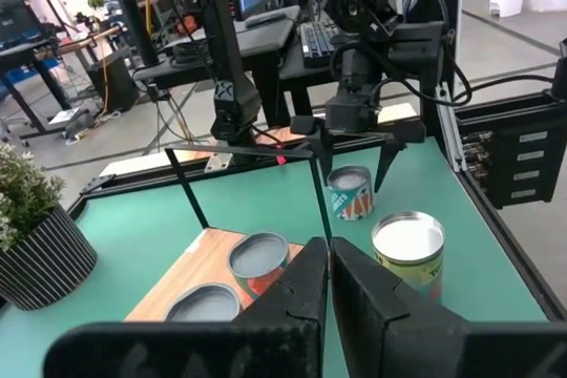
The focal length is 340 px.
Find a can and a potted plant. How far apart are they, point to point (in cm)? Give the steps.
Can: at (406, 235), depth ~ 32.4 cm
Potted plant: at (26, 251), depth ~ 45.2 cm
Difference across the image ~ 47.0 cm
Depth difference = 45.2 - 32.4 = 12.8 cm
Distance = sqrt(difference across the image**2 + depth difference**2) = sqrt(47.0**2 + 12.8**2) = 48.7 cm
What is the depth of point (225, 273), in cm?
41.0
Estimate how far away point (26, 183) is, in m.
0.456
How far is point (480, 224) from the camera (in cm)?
43.6
